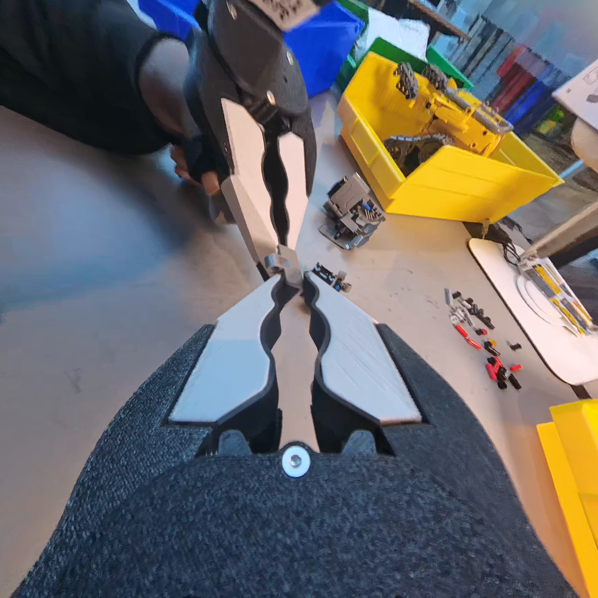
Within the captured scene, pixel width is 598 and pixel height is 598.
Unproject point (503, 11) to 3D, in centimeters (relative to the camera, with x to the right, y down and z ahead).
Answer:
(291.6, -409.5, 357.2)

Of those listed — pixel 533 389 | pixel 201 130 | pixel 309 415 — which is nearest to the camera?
pixel 201 130

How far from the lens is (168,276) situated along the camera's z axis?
19.2 centimetres

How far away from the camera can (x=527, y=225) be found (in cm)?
255.8

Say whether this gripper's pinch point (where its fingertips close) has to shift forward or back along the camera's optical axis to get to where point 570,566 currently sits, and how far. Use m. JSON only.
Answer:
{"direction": "forward", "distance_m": 0.034}

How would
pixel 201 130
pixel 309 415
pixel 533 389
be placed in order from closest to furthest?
1. pixel 201 130
2. pixel 309 415
3. pixel 533 389

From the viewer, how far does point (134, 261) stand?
0.188 meters

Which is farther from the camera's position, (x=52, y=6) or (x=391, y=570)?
(x=52, y=6)

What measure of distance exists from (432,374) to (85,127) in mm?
322

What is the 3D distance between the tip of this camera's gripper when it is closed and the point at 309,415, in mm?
100

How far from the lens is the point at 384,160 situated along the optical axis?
0.319m

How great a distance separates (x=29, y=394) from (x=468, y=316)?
0.377 m

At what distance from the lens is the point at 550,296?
0.373 metres

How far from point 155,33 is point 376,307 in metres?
0.284

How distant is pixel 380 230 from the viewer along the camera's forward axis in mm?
327

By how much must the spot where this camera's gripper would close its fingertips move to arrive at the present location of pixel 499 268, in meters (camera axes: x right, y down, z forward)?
(0.304, -0.033, 0.229)

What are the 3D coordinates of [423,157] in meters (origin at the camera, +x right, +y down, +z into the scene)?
(0.183, -0.208, 0.369)

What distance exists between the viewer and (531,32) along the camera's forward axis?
10.966 ft

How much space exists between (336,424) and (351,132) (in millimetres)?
418

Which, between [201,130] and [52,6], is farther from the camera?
[52,6]

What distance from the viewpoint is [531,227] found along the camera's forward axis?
100.44 inches

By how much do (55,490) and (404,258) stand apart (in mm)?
345

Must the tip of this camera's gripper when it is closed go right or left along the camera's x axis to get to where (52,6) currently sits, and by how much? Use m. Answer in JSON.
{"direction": "left", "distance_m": 0.176}

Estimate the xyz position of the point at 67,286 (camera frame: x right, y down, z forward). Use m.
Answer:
(-0.150, -0.008, 0.163)

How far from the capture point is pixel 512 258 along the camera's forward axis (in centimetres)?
41.2

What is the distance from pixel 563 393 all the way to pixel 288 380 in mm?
333

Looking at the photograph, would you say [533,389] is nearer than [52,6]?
No
